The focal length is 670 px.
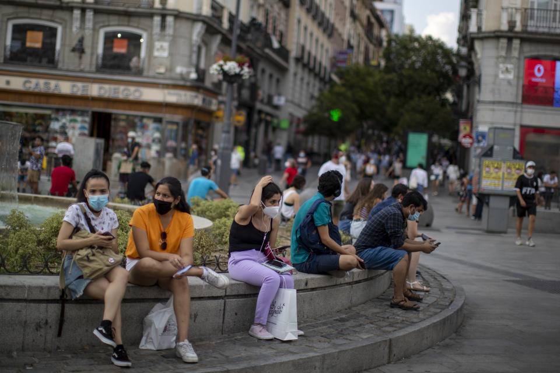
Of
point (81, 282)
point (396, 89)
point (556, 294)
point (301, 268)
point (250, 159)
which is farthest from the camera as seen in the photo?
point (396, 89)

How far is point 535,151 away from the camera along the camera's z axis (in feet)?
102

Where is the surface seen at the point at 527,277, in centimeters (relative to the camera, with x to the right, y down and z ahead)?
(394, 144, 1066)

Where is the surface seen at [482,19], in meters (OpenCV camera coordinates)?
(9.42, -7.77, 31.09)

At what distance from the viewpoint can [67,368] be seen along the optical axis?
450cm

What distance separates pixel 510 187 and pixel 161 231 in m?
13.6

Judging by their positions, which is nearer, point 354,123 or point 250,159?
point 250,159

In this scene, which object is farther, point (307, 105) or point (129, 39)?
point (307, 105)

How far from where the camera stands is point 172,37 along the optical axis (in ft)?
97.6

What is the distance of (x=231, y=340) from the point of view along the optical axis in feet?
18.1

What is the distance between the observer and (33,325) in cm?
481

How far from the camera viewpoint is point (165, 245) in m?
5.29

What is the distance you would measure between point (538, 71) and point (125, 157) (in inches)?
827

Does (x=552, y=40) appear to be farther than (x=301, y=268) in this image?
Yes

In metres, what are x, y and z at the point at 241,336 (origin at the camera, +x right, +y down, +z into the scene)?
(-0.32, 1.27, 5.64)

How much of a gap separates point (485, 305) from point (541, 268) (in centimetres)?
367

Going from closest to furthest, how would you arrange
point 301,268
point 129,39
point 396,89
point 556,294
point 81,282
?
point 81,282 → point 301,268 → point 556,294 → point 129,39 → point 396,89

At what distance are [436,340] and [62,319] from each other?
3.61m

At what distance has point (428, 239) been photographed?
7555 millimetres

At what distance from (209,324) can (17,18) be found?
2820cm

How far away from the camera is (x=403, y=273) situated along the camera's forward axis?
6.93 metres

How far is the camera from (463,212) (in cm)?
2453

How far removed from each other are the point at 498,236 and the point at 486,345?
10.5 meters
